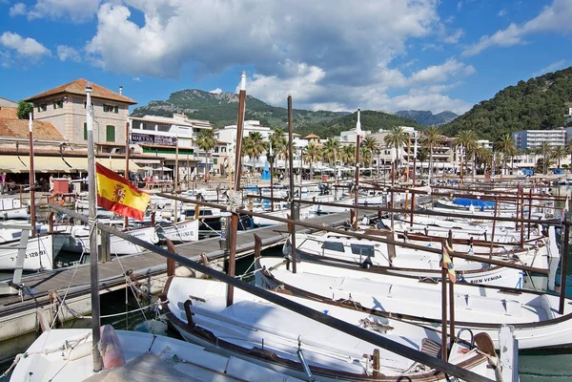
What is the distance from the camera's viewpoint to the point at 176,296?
1287 centimetres

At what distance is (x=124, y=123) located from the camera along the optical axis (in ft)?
197

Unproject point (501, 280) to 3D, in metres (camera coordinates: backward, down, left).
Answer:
(-17.28, 3.64, -8.81)

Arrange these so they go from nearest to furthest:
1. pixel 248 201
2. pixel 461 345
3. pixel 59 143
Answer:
pixel 461 345, pixel 248 201, pixel 59 143

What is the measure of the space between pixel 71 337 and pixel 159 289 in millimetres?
9517

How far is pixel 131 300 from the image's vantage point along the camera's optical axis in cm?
1719

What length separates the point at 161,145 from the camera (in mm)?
72312

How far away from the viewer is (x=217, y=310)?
11422 mm

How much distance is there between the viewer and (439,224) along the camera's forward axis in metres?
28.3

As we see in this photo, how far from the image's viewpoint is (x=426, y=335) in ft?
34.2

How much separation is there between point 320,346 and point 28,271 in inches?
717

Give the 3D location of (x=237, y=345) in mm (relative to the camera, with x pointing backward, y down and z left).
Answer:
(-9727, 3535, 1105)

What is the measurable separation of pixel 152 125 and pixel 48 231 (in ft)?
190

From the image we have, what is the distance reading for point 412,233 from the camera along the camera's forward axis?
2411 cm

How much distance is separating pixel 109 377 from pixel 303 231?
21624 millimetres

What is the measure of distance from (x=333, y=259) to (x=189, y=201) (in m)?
9.56

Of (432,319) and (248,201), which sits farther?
(248,201)

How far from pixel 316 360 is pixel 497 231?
71.3 feet

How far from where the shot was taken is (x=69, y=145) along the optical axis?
52000 millimetres

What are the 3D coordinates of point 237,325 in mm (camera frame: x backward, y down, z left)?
(-10438, 3300, 1186)

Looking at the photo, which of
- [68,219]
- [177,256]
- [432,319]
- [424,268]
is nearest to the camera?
[177,256]

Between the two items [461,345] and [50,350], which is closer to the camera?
[50,350]

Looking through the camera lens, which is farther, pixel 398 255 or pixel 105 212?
pixel 105 212
